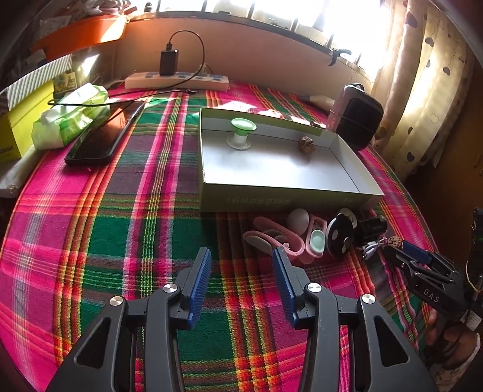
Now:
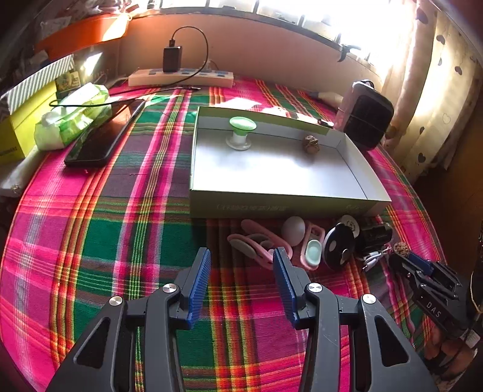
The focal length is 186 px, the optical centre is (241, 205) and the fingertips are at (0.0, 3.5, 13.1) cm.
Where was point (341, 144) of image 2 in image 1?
[334, 144]
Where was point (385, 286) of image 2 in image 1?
[384, 273]
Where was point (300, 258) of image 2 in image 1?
[305, 247]
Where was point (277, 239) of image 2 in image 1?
[285, 229]
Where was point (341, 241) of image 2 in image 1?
[342, 230]
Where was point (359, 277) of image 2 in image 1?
[360, 266]
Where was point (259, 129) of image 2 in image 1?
[258, 130]
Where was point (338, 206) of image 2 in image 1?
[337, 199]
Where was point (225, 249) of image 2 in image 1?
[235, 241]
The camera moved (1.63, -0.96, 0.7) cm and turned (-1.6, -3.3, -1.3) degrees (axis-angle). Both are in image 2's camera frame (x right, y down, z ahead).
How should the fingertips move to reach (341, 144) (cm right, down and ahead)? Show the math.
Match in image 1: (334, 144)
Lens distortion: too large to triangulate
Depth: about 27.4 cm
Right of the camera: about 17.2 cm
Down from the camera: about -10.5 cm
Offset = (right, down, depth) - fingertips = (17.2, -10.5, 27.4) - (0.0, 3.5, 13.1) = (17.2, -14.0, 14.3) cm
Between the fingers? no
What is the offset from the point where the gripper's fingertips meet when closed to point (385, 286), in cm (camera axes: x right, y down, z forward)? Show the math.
Match in image 1: (384, 273)
Lens distortion: too large to triangulate
Depth: about 15.1 cm
Right of the camera: about 16.6 cm
Down from the camera: about 9.3 cm
Offset = (right, down, depth) - fingertips = (16.6, 9.3, 15.1) - (0.0, 3.5, 13.1) = (16.6, 5.8, 2.0) cm
Between the fingers? no
